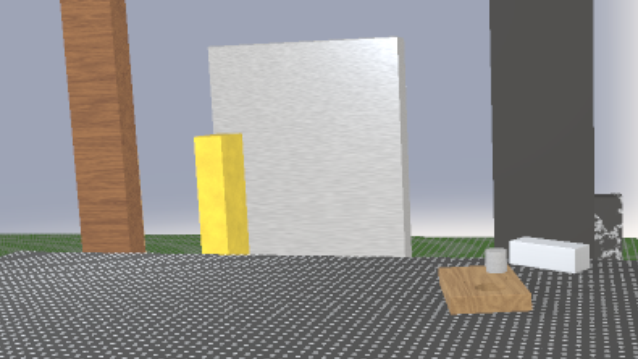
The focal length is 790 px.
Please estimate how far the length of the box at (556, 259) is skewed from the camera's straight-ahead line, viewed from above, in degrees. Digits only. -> 40
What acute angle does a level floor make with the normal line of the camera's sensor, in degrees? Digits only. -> 6
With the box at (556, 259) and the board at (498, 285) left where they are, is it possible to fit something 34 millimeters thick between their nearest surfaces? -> yes
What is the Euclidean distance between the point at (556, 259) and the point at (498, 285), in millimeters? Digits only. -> 149
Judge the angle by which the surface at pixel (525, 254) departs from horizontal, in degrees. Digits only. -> 90
